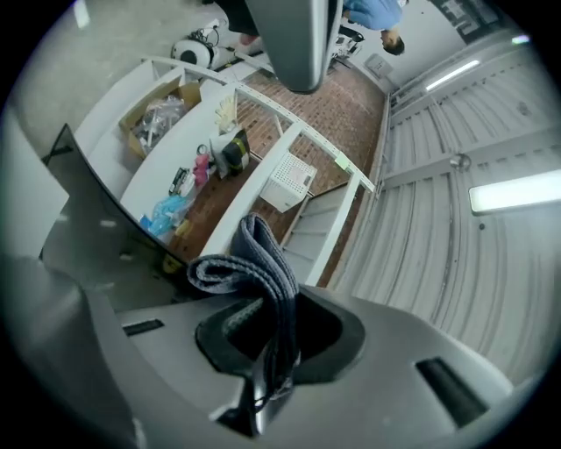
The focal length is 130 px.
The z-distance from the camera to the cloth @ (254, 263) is 9.3 cm.
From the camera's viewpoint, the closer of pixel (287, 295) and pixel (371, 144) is pixel (287, 295).
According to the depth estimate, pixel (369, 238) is 158.2 cm from the camera.
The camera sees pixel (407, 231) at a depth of 115.0 cm.
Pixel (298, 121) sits 58.6 cm from the camera.
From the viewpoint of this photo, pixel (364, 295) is 119.9 cm away.
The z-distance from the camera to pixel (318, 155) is 141.4 cm.
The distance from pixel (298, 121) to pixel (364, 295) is 166.3 cm.
